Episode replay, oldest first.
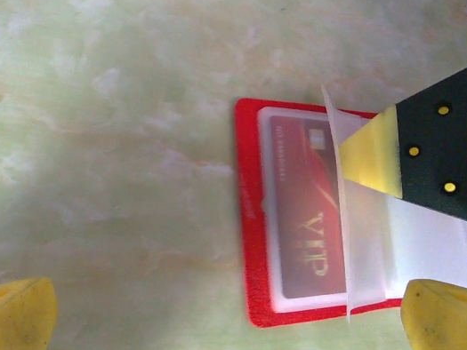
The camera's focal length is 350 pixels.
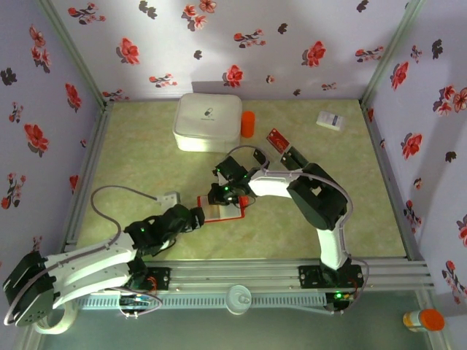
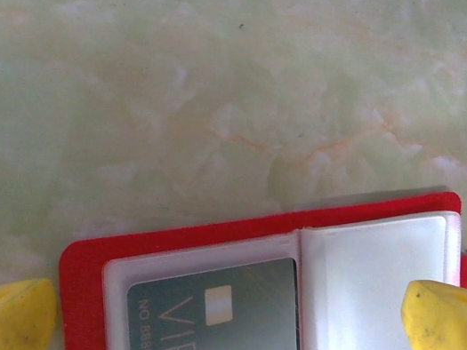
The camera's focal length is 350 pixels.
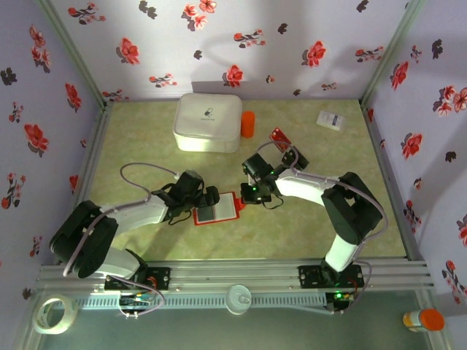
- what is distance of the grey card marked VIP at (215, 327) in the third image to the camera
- approx. 11.0 cm
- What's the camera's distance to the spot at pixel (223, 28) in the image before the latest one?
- approx. 11.6 cm
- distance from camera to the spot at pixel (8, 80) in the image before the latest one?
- approx. 9.2 cm
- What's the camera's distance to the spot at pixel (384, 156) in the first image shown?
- approx. 13.5 cm
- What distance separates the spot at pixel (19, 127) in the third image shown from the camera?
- approx. 9.3 cm
